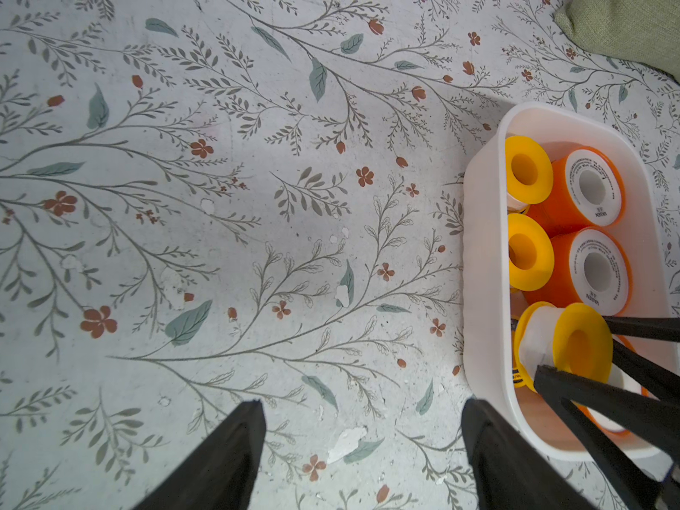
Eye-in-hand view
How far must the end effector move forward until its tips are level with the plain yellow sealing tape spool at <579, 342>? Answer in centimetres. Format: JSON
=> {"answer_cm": 7.4}
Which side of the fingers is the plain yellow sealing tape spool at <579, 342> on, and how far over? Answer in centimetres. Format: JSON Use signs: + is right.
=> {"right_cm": 13.1}
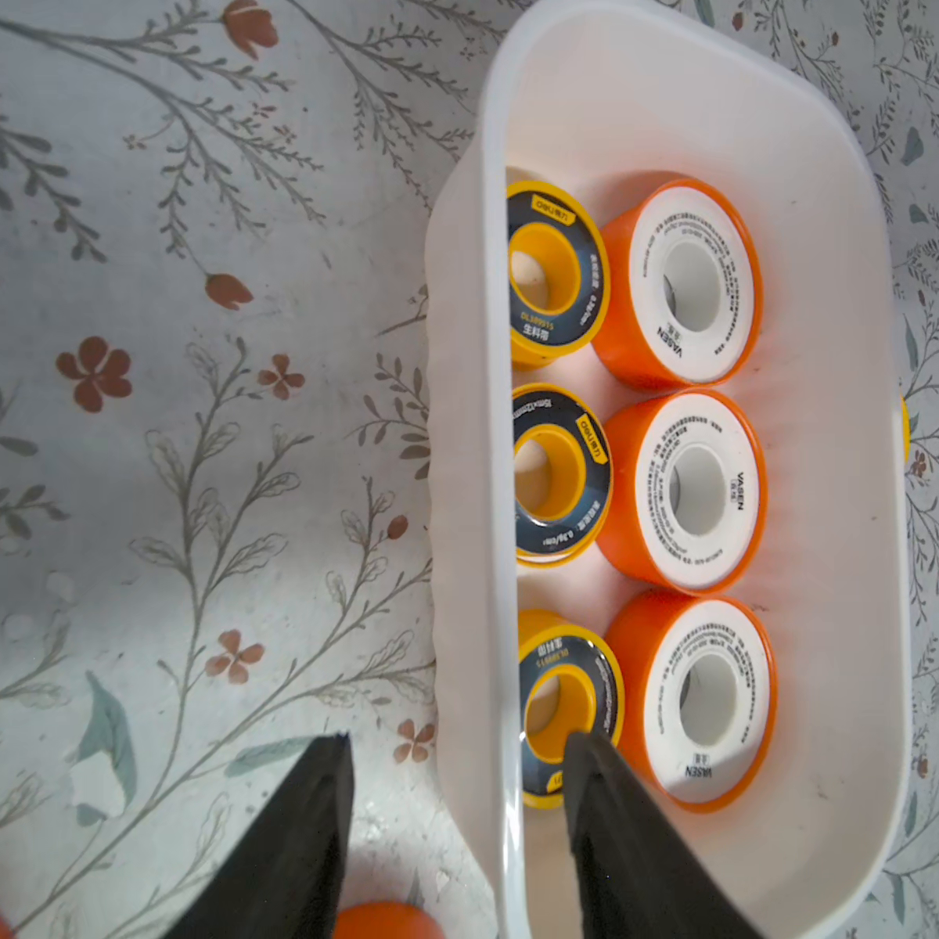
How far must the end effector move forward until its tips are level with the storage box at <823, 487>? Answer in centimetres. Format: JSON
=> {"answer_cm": 11.4}
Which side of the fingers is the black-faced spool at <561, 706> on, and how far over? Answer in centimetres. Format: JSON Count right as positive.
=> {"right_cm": 3.0}
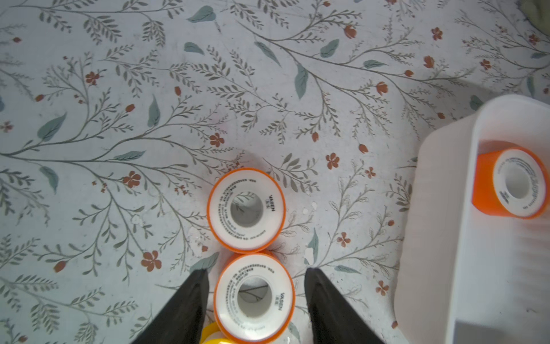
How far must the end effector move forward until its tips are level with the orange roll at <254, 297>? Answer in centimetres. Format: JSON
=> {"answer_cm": 5.2}
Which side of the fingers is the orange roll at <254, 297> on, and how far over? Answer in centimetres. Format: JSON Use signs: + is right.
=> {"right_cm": -0.8}
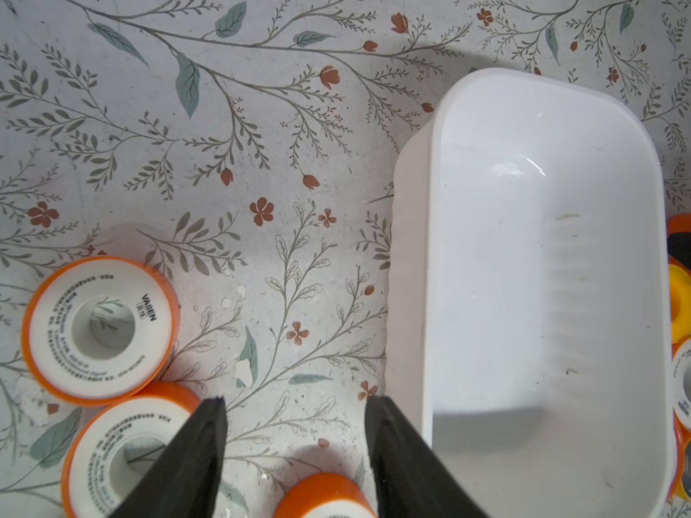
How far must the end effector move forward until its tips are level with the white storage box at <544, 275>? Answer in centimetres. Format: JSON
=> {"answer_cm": 13.5}
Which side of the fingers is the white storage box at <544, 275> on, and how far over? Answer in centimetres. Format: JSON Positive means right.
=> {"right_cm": 18.2}
